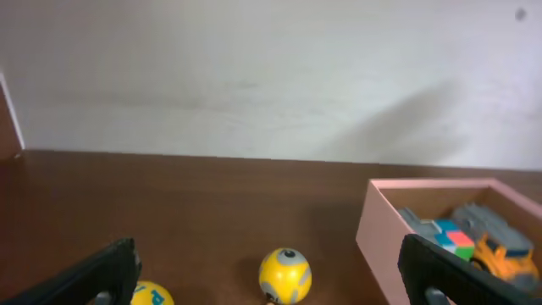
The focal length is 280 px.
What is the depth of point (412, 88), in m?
0.58
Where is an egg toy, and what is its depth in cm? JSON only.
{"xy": [285, 275], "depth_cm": 27.8}
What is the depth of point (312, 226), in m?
0.43
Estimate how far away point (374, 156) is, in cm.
64.8
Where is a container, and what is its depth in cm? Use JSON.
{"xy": [385, 233], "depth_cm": 32.4}
